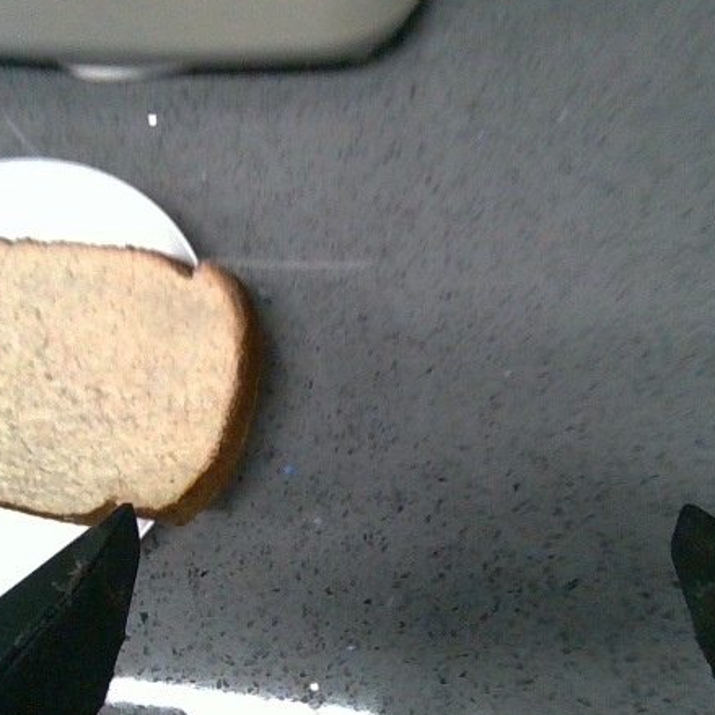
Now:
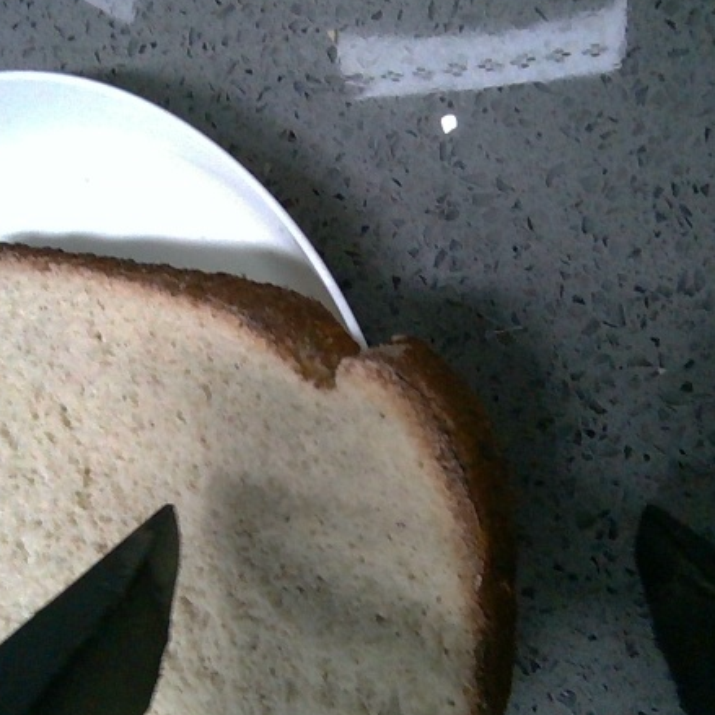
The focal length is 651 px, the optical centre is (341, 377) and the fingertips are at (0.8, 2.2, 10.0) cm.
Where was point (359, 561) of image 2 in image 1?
[192, 346]
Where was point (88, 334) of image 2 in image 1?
[64, 273]
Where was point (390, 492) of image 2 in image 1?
[210, 314]
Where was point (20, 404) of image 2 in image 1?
[7, 312]
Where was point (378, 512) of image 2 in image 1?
[204, 324]
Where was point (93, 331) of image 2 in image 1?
[68, 271]
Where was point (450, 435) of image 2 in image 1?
[237, 289]
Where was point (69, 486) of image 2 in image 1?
[32, 347]
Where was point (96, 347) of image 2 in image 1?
[68, 279]
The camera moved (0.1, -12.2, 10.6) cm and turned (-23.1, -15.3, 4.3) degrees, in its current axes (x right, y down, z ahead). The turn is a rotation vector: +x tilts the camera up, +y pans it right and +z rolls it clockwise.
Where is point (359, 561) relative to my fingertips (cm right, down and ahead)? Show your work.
In image 1: (192, 346)
Lens distortion: small
With the camera's turn undone = (192, 346) rotated by (23.1, 15.3, -4.3) degrees = (352, 71)
Shift in y = 71 - 561 = -490 px
Pixels from centre = 71 - 377 = -306 px
Depth = (focal length * move down - pixels from centre * move ahead) / shift = (651 * (-12.2) - (-306) * 10.6) / (-490) = (-7942.2 - (-3243.6)) / (-490) = -4698.6 / (-490) = 9.6 cm
Right of the camera = (x - centre x) * depth / focal length = (359 - 341) * 9.6 / 651 = 0.3 cm
Down from the camera = (y - centre y) * depth / focal length = (561 - 377) * 9.6 / 651 = 2.7 cm
From the fingertips = (right, down, depth) - fingertips = (0.3, 2.7, 9.6) - (0.8, 2.2, 10.0) = (-0.5, 0.5, -0.4) cm
Between the fingers? yes
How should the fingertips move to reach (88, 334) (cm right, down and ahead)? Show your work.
In image 1: (64, 273)
Lens distortion: small
With the camera's turn undone = (64, 273) rotated by (23.1, 15.3, -4.3) degrees = (211, 6)
Shift in y = 6 - 334 = -328 px
Pixels from centre = 6 - 377 = -371 px
Depth = (focal length * move down - pixels from centre * move ahead) / shift = (651 * (-12.2) - (-371) * 10.6) / (-328) = (-7942.2 - (-3932.6)) / (-328) = -4009.6 / (-328) = 12.2 cm
Right of the camera = (x - centre x) * depth / focal length = (88 - 341) * 12.2 / 651 = -4.7 cm
Down from the camera = (y - centre y) * depth / focal length = (334 - 377) * 12.2 / 651 = -0.8 cm
From the fingertips = (right, down, depth) - fingertips = (-4.7, -0.8, 12.2) - (0.8, 2.2, 10.0) = (-5.5, -3.0, 2.2) cm
Between the fingers? no
